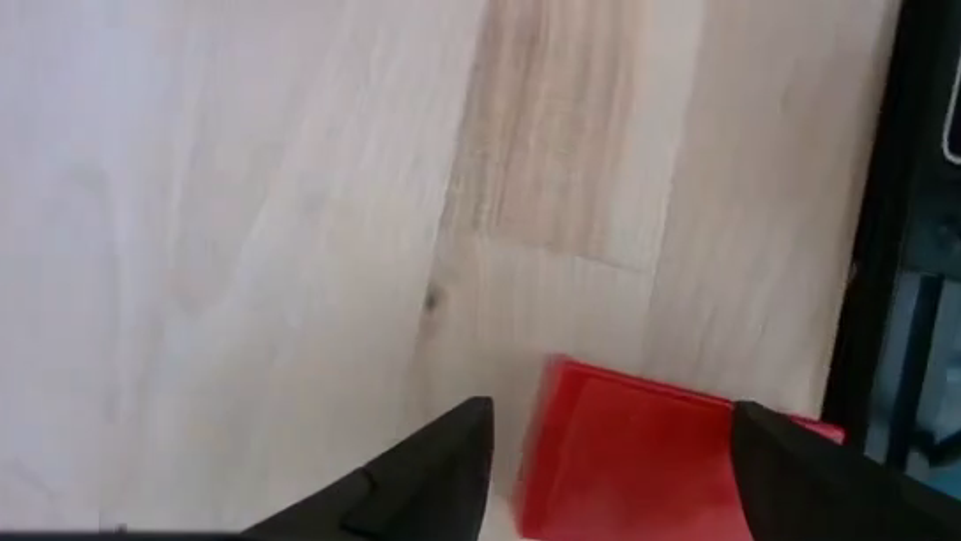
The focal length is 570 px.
For alignment with the red block at <666, 476>, how should the TCP move sideways and vertically in the tool frame? -> 0.011 m to the right / 0.008 m down
Needed: the hand-frame displacement taking the fingertips to the black frame rail at <878, 266>. -> 0.065 m to the right / 0.023 m up / 0.033 m forward
